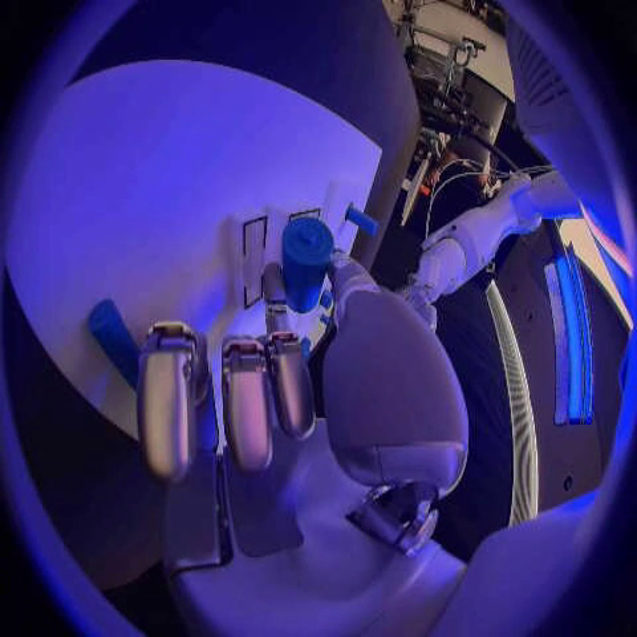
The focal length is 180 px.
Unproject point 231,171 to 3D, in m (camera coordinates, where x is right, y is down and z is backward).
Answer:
(-0.043, -0.061, -0.076)

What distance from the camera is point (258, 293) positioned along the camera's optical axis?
148 mm

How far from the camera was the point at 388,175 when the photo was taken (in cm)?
33.2

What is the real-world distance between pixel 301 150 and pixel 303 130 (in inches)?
0.48

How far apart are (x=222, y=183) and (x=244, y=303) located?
3.08 inches

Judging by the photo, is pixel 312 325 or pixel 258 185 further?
pixel 312 325

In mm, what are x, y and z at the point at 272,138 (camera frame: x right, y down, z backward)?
(-24, -86, -85)

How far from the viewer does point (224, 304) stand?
119 millimetres

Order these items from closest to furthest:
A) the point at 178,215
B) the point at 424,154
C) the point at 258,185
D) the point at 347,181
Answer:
the point at 178,215 < the point at 258,185 < the point at 347,181 < the point at 424,154

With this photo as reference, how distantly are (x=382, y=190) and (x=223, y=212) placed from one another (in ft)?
1.259

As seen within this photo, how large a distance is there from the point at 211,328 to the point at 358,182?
0.230 meters

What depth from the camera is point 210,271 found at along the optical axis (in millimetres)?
96

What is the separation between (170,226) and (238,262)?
0.171ft

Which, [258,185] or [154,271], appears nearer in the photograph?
[154,271]

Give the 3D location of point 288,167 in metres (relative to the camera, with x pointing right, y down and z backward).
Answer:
(-0.017, -0.084, -0.108)

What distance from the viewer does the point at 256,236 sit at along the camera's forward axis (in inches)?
4.58

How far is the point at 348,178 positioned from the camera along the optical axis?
0.611ft

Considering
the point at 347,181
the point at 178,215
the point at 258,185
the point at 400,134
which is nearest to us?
the point at 178,215

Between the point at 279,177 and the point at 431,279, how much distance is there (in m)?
0.352

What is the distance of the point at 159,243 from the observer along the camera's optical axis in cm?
6.2

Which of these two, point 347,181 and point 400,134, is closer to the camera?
point 347,181

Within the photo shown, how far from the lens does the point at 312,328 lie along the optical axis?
35.3 centimetres

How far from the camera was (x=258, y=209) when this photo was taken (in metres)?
0.105
